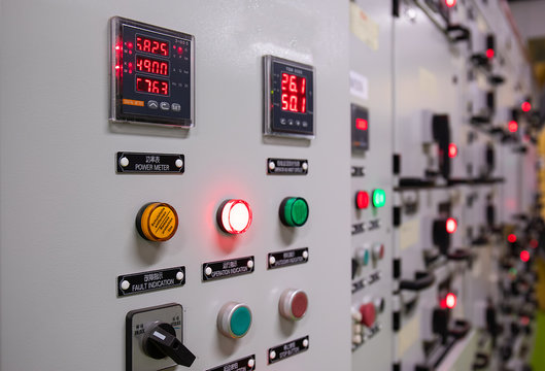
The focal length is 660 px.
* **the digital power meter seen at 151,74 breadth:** 3 inches.
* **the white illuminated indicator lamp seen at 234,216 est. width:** 1 inch.
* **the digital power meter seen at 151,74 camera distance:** 19 inches.
